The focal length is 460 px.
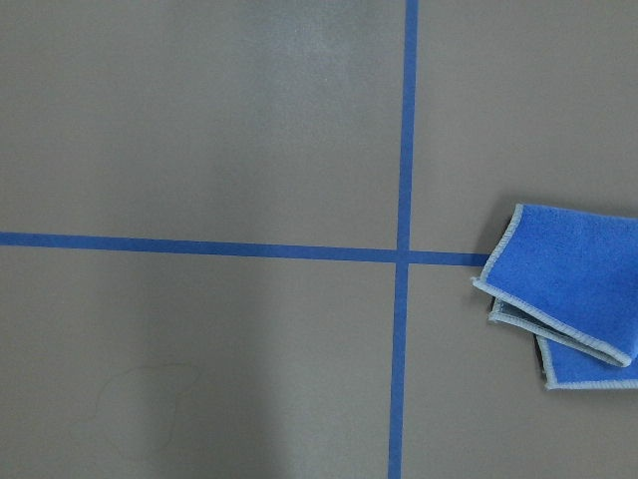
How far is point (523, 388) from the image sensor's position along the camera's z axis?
0.362 metres

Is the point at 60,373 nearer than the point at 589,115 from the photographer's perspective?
Yes

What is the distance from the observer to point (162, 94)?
359 mm

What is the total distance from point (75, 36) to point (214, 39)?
0.108m

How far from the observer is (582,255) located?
34.6 cm

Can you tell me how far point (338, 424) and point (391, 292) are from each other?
0.109 m

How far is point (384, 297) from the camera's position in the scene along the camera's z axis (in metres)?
0.359

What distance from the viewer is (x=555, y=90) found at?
0.370 meters

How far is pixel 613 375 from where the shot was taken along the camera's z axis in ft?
1.147

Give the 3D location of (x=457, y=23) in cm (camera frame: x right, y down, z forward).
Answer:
(11.0, -17.2, 37.0)

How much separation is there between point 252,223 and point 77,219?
134 millimetres

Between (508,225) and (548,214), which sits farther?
(508,225)

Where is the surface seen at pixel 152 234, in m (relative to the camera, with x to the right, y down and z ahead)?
(-0.129, -0.003, 0.355)

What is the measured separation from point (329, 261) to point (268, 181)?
0.259ft

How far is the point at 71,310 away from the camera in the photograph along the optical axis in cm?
35.0

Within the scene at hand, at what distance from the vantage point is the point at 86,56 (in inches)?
14.11

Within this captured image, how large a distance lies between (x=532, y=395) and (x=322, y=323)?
0.175 meters

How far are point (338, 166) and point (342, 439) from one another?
21.1 cm

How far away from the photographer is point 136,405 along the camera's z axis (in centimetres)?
34.9

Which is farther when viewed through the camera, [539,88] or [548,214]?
[539,88]

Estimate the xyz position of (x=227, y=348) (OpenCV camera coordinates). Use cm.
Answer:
(-7.1, 8.5, 35.3)
